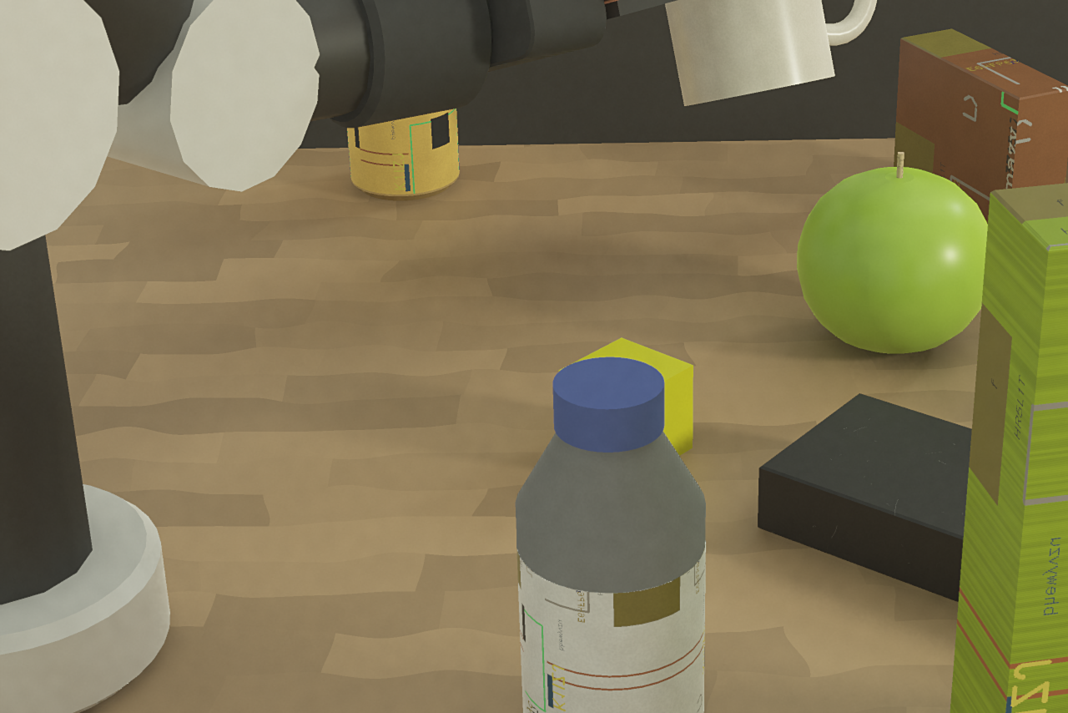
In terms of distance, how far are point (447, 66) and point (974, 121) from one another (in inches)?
10.08

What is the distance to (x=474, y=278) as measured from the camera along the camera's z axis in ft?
2.96

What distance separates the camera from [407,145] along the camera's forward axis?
96.8 cm

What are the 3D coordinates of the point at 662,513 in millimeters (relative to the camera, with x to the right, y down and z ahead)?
(34, 42, 548)

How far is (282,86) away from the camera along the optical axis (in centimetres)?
75.3

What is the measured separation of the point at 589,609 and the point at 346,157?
0.53 m

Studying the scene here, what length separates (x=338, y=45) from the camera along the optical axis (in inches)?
30.27

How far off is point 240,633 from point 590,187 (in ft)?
1.28

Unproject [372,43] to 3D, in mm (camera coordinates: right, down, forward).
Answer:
(-61, -118, 774)

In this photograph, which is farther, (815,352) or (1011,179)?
(1011,179)

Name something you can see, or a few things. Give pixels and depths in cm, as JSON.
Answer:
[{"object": "bottle", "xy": [611, 553], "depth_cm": 54.4}]

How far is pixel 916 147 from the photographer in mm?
958

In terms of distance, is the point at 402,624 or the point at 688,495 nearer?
the point at 688,495

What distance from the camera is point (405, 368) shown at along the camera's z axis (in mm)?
829

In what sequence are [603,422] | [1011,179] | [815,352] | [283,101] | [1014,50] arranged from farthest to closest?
[1014,50] → [1011,179] → [815,352] → [283,101] → [603,422]

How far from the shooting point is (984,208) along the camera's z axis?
91.6cm

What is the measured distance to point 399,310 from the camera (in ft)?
2.88

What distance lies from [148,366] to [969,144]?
0.37 meters
